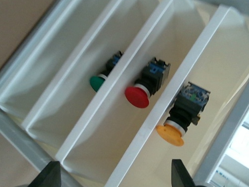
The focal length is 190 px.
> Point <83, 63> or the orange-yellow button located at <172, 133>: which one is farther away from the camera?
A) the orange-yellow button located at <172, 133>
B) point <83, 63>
B
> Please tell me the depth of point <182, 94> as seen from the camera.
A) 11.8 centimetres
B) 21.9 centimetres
B
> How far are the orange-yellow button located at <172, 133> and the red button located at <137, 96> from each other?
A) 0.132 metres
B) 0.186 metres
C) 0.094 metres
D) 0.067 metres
D
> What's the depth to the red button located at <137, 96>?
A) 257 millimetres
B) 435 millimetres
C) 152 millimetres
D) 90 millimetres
A
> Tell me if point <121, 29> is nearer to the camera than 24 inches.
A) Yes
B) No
A
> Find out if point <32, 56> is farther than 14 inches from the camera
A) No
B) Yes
A
